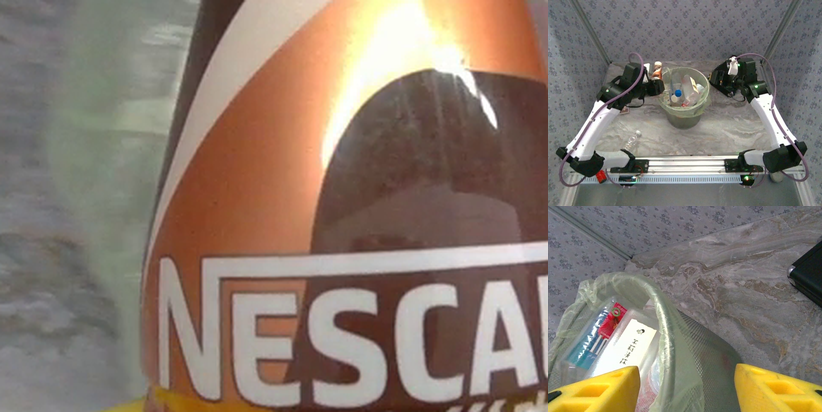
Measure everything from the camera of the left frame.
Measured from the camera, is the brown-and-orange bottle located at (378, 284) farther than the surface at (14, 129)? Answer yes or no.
No
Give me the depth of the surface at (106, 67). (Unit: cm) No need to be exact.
Estimated at 15 centimetres.
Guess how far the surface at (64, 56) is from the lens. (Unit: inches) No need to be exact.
I'd say 17 inches.
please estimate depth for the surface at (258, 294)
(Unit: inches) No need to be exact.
2 inches or so.
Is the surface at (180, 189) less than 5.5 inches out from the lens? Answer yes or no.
Yes
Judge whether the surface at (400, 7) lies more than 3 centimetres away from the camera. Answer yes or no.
Yes
